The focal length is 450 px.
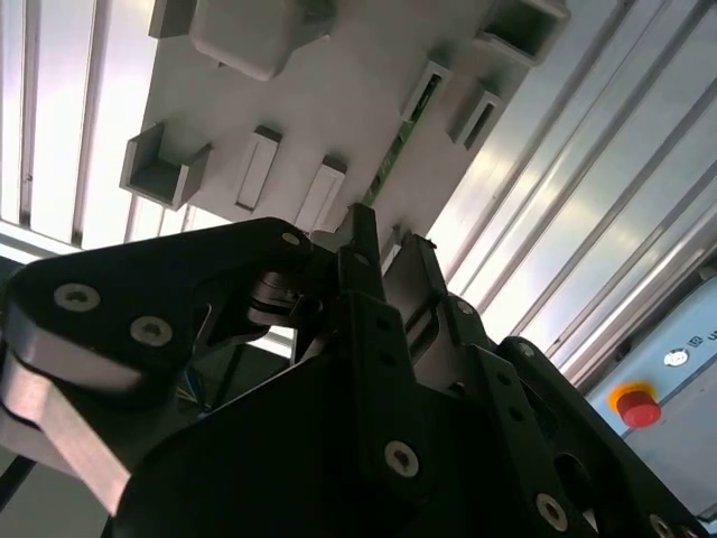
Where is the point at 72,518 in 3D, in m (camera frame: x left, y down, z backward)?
(0.882, 0.784, -1.360)

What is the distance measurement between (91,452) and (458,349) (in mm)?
75

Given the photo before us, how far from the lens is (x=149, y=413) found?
0.230ft

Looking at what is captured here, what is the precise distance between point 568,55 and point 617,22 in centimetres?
3.0

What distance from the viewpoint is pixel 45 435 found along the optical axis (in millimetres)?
76

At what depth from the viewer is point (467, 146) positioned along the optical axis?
0.883ft

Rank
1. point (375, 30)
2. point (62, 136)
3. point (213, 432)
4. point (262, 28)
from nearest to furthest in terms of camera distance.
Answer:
point (213, 432) → point (262, 28) → point (375, 30) → point (62, 136)

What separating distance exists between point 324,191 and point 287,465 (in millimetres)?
245

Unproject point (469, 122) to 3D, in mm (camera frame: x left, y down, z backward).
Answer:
(-66, -83, -258)

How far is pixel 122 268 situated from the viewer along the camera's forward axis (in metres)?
0.080

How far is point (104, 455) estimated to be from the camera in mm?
63

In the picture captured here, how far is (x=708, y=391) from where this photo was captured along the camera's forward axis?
14.09 inches

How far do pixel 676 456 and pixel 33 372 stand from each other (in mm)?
501

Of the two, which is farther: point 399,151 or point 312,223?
point 312,223

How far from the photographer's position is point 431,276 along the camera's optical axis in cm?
13.6

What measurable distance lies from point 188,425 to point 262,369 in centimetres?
143.1

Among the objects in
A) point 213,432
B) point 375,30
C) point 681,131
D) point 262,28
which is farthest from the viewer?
point 681,131

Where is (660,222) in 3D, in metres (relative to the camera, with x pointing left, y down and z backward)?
(-0.218, -0.031, -0.315)

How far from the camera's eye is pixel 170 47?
26.4 centimetres

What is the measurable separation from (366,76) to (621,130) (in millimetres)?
168

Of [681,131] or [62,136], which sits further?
[62,136]

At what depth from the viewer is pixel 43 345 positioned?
0.065m

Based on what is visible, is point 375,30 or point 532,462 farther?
point 375,30
